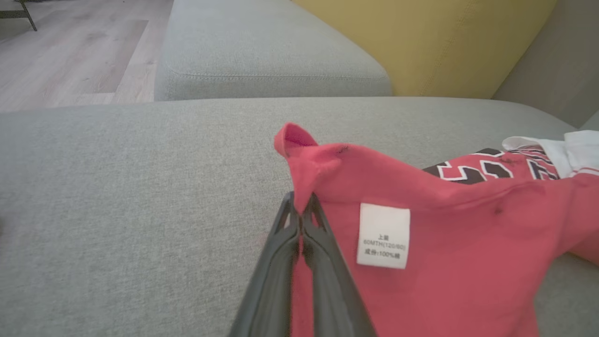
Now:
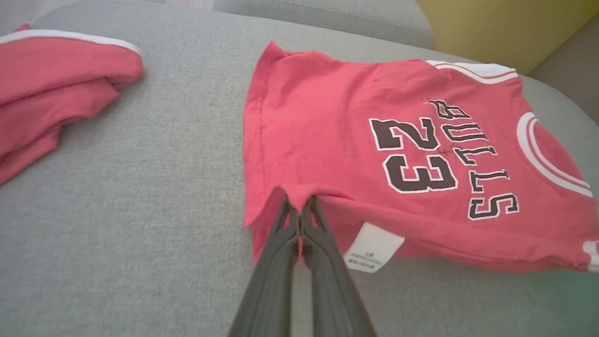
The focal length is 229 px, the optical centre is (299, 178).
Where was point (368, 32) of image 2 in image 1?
[325, 90]
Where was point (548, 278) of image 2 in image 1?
out of view
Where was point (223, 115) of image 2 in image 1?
[112, 287]
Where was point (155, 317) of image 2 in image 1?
out of view
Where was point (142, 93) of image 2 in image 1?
out of view
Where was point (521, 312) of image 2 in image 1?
out of view
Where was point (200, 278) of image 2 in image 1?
out of view
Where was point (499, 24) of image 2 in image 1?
[453, 56]
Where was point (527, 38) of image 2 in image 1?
[484, 63]
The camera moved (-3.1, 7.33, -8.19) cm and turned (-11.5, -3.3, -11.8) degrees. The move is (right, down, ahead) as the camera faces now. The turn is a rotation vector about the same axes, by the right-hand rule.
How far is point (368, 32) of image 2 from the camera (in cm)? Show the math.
In image 1: (325, 90)
Lens distortion: small
Corrected for the turn = (325, 90) rotated by (11.5, 3.3, 11.8) degrees = (366, 41)
Shift in y = 41 - 32 = 9 px, too small to triangulate
Depth by eye ≈ 54.1 cm
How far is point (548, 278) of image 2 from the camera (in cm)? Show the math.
In image 1: out of view, so can't triangulate
Depth by eye ≈ 22.1 cm
